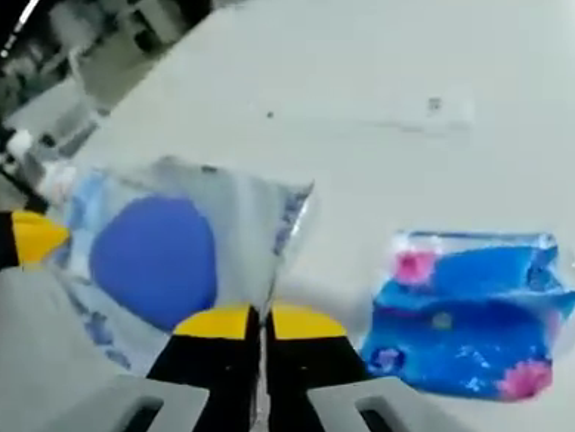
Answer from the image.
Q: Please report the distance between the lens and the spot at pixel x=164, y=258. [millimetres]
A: 161 millimetres
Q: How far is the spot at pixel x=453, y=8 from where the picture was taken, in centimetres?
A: 36.3 centimetres
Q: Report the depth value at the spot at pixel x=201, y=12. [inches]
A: 103.3 inches
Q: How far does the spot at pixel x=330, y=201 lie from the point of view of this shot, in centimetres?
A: 26.8 centimetres
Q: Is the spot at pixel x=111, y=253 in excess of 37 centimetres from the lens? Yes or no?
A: no
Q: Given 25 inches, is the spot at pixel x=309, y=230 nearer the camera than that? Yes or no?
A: yes
